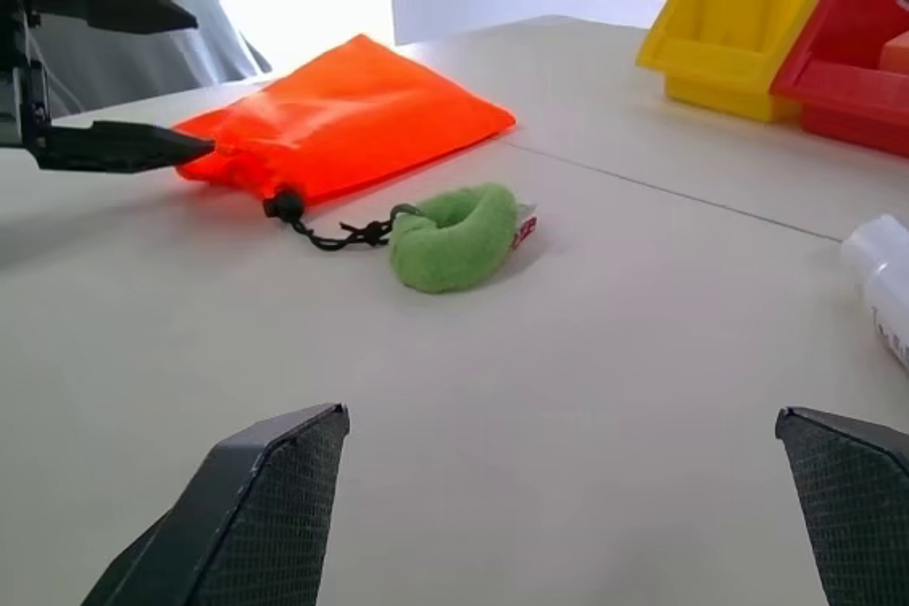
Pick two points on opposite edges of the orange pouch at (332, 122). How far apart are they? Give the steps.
True span ≈ 17.5 cm
Endpoints: (192, 179), (443, 78)
Span in the image = √((443 − 192)² + (179 − 78)²) = 271 px
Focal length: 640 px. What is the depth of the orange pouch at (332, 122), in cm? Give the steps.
Distance from the camera = focal length × true span / span in the image = 640 × 17.5 / 271 = 41.3 cm
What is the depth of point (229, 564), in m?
0.06
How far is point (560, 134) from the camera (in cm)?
44.8
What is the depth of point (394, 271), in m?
0.28
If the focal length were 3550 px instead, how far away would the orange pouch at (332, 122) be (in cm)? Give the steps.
Distance from the camera = focal length × true span / span in the image = 3550 × 17.5 / 271 = 229.2 cm
